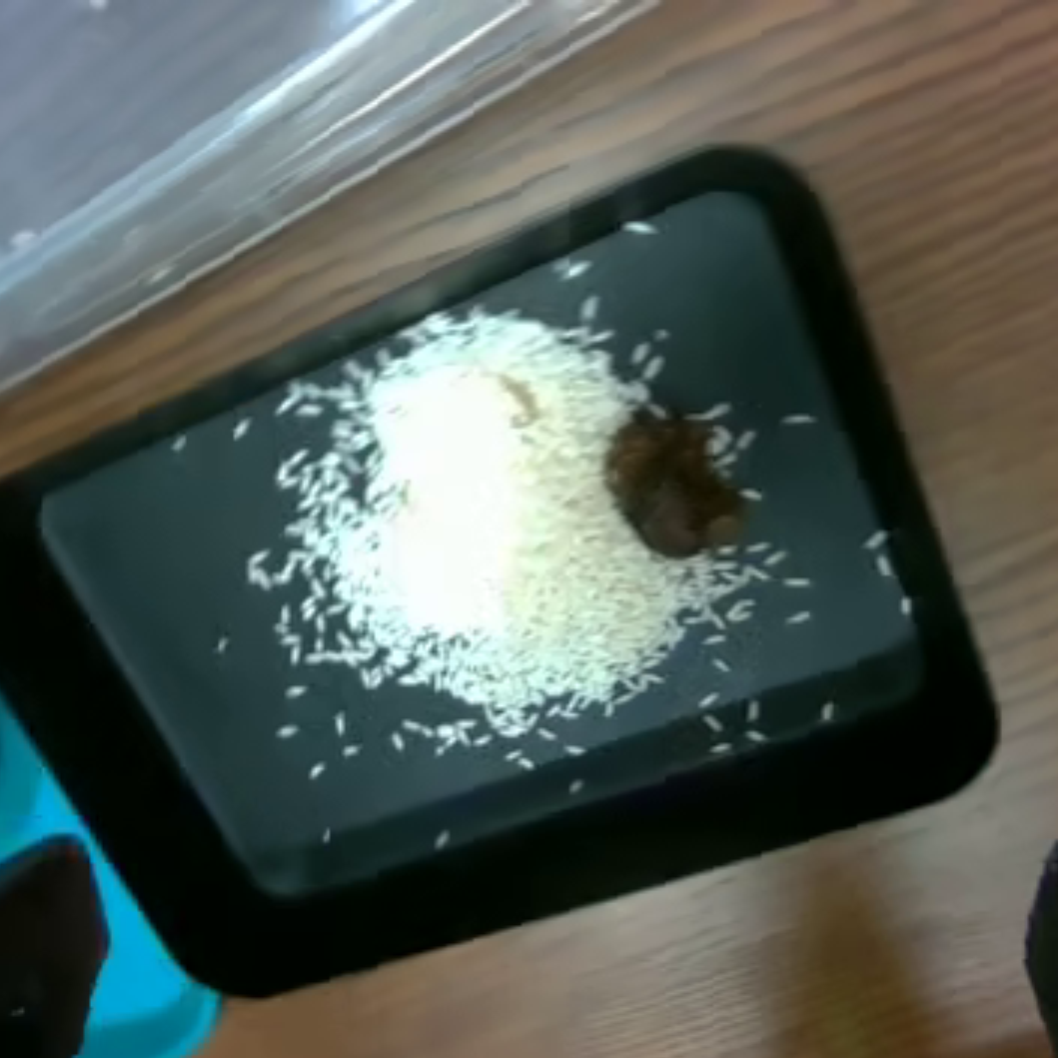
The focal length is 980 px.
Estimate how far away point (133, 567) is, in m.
0.317
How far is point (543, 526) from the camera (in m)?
0.293
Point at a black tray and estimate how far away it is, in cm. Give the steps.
Location: (85, 555)
Endpoints: (43, 751), (902, 447)
Span in the image = √((902 - 43)² + (751 - 447)²) = 911 px
Real span ≈ 27.5 cm
Distance from the camera = focal length · real span / span in the image = 980 · 27.5 / 911 = 29.6 cm
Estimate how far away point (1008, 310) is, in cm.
26.6
